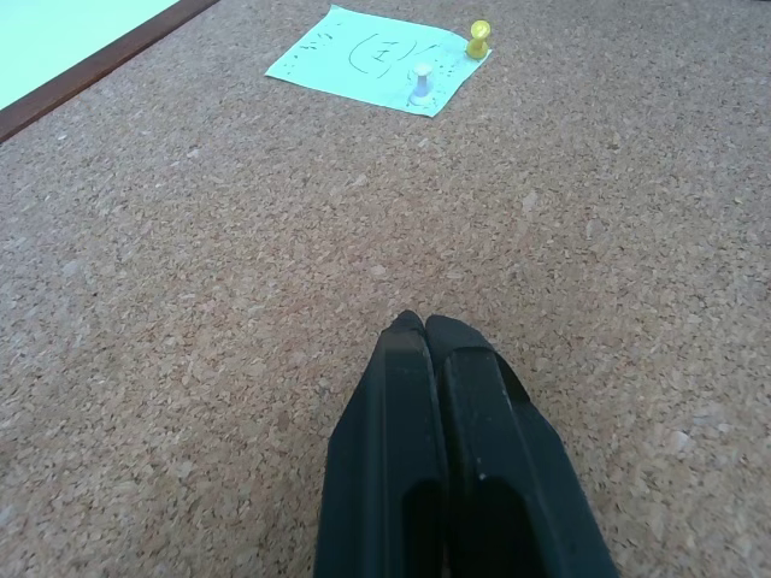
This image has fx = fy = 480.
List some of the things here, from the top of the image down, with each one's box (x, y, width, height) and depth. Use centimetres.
light blue paper note: [266, 5, 218, 112], 18.7 cm
yellow push pin: [466, 20, 24, 40], 18.0 cm
white push pin: [410, 63, 22, 43], 16.6 cm

